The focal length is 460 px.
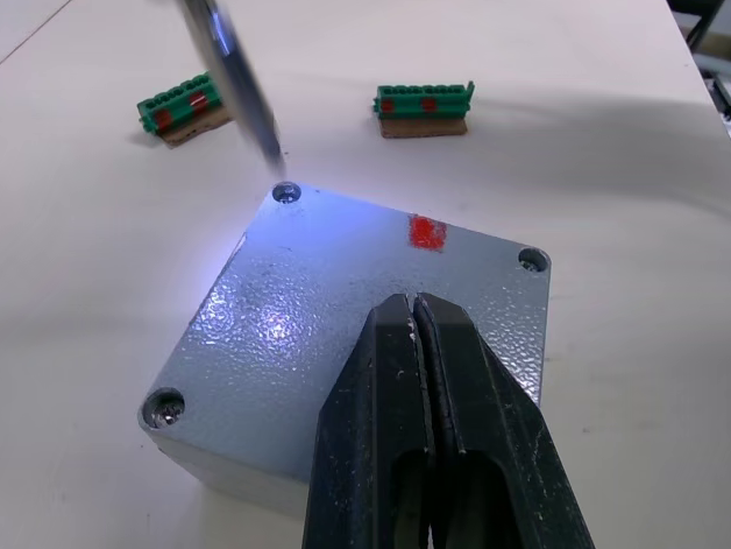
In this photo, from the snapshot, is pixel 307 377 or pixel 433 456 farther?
pixel 307 377

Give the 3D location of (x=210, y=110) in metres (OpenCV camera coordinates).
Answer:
(-0.073, -0.077, 0.212)

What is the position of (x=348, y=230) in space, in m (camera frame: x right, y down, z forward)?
(-0.004, -0.011, 0.118)

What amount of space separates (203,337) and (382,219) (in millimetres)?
54

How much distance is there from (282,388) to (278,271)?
2.9cm

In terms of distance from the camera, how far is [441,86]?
215mm

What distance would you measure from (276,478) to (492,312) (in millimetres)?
58

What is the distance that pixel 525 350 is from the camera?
100mm

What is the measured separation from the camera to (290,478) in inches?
3.24

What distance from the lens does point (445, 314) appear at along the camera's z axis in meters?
0.10

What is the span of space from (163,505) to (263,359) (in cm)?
6.1

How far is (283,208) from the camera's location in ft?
0.40

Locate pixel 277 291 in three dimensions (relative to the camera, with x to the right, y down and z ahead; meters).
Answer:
(-0.020, 0.004, 0.105)

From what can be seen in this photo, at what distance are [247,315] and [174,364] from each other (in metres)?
0.02

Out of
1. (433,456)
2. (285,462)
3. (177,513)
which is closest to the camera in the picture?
(433,456)

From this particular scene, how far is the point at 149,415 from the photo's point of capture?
0.281 feet

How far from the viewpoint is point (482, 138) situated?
0.740 ft

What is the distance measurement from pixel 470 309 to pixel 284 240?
4.8cm

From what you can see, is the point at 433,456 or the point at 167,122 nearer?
the point at 433,456

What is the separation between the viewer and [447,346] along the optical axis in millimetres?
80

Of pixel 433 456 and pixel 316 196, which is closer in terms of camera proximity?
pixel 433 456

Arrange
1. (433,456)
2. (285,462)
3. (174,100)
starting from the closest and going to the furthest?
(433,456) → (285,462) → (174,100)

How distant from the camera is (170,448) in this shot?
93mm
